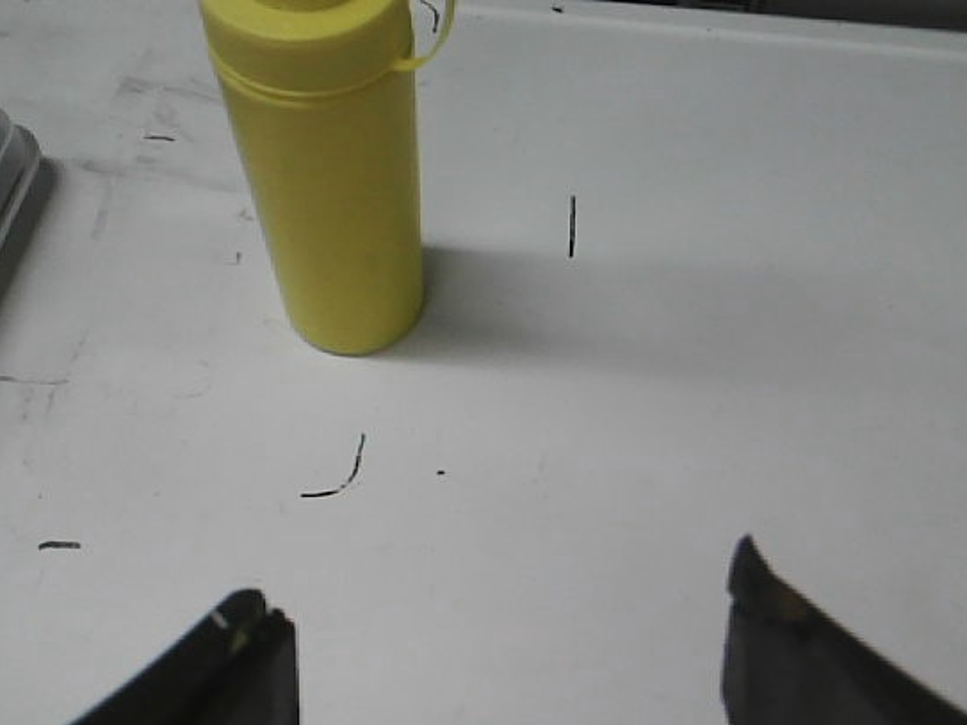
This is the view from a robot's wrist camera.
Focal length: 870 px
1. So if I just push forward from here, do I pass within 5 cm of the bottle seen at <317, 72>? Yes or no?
no
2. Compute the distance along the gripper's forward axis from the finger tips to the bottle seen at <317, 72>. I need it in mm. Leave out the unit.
169
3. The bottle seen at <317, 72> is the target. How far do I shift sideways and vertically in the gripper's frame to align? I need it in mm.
left: 52, up: 72
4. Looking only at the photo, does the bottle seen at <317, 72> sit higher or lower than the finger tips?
higher
